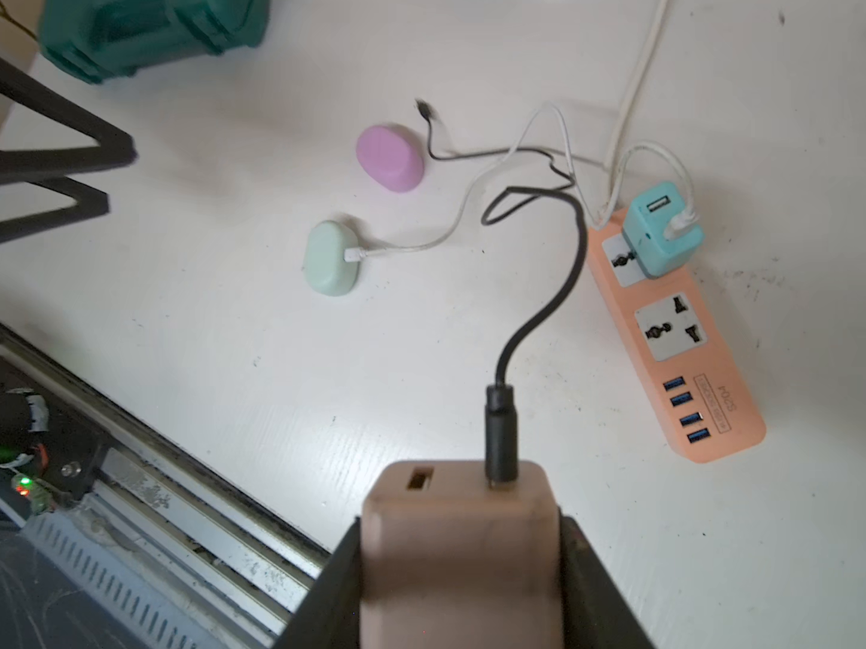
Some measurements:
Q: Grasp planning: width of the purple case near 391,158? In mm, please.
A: About 41 mm
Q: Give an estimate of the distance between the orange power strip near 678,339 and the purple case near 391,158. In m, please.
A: About 0.253 m
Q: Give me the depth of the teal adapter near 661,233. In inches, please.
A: About 8.8 in
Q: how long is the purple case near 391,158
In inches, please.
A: About 2.4 in
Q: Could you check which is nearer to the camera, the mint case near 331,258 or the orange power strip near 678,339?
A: The orange power strip
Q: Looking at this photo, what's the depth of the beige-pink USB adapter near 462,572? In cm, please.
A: About 7.4 cm
